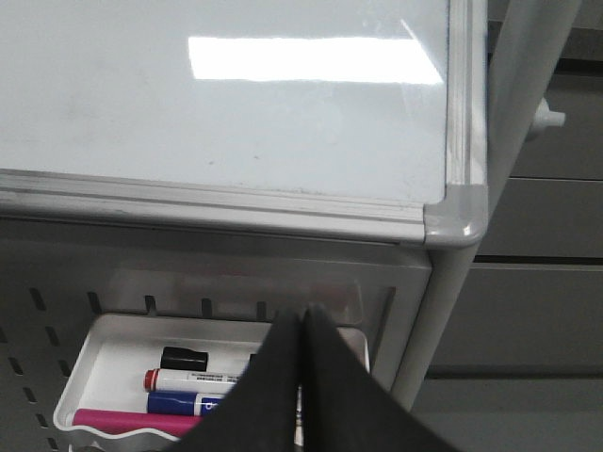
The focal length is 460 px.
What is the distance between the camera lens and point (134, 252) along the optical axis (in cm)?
28.7

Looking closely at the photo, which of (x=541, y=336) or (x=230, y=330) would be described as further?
(x=541, y=336)

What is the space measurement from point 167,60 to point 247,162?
0.219ft

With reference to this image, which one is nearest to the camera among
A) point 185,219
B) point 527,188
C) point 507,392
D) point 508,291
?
point 185,219

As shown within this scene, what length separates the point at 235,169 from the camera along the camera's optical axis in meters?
0.225

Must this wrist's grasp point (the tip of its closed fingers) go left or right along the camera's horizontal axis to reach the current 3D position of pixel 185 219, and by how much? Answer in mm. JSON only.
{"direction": "left", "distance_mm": 57}

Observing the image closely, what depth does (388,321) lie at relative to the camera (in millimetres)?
326

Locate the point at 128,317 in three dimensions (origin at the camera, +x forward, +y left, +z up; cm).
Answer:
(34.2, 13.0, -7.5)

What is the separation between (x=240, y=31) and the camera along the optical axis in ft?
0.784

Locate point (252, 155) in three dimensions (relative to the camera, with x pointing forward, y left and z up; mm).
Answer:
(227, 26, 30)

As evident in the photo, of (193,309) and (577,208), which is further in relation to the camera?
(577,208)

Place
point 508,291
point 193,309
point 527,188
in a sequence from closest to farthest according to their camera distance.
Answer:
point 193,309 < point 527,188 < point 508,291

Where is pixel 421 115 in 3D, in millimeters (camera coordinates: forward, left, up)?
(235, -59, 51)

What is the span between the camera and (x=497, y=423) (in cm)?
108.7

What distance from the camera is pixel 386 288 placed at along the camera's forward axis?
30.5cm

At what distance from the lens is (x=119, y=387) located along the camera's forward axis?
32.5 centimetres

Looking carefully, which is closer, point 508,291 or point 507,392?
point 508,291

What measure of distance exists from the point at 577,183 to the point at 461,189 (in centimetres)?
57.1

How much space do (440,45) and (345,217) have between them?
0.344 feet

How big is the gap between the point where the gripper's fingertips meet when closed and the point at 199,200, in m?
0.121

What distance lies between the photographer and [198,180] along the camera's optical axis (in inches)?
8.77

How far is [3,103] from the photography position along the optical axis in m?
0.225

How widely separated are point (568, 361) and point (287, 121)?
103.3 centimetres

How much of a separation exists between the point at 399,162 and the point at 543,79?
71 mm

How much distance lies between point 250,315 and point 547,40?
0.254 meters

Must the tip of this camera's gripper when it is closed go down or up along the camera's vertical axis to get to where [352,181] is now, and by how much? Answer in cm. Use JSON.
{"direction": "up", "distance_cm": 4.9}

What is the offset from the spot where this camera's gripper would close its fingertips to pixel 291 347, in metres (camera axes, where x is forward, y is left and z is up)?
(-0.026, 0.003, 0.006)
